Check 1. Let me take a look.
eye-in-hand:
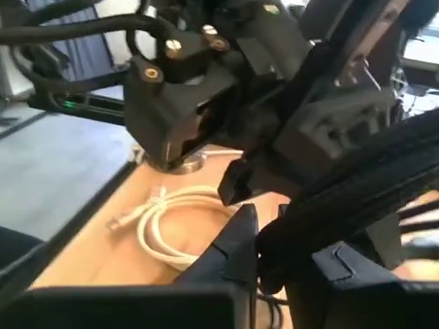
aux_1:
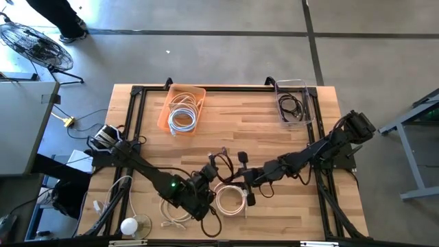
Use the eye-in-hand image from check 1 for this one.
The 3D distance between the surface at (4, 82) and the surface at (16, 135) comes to 24 in.
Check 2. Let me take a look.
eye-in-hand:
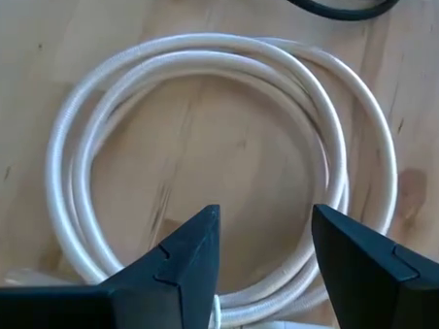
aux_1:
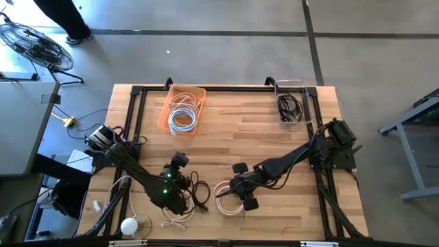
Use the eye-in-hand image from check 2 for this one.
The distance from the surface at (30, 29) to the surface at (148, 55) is 3 in.
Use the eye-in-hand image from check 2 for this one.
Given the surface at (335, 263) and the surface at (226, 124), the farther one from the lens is the surface at (226, 124).
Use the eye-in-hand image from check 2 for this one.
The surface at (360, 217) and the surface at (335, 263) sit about 3 in from each other.
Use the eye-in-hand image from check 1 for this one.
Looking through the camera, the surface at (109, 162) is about 82 in away.
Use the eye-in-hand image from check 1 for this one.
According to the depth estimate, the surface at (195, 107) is 5 in from the camera.
